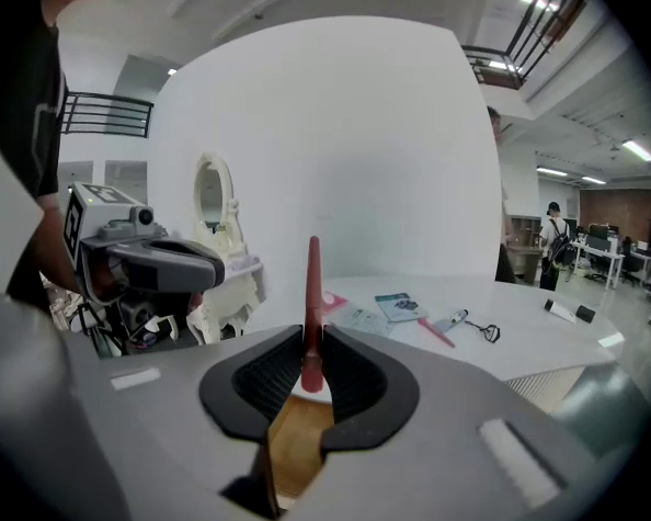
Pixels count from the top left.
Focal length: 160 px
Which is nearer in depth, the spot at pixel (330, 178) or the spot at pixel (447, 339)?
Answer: the spot at pixel (447, 339)
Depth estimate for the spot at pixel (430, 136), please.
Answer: 51.7 cm
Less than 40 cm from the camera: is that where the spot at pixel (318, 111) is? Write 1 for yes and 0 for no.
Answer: 0
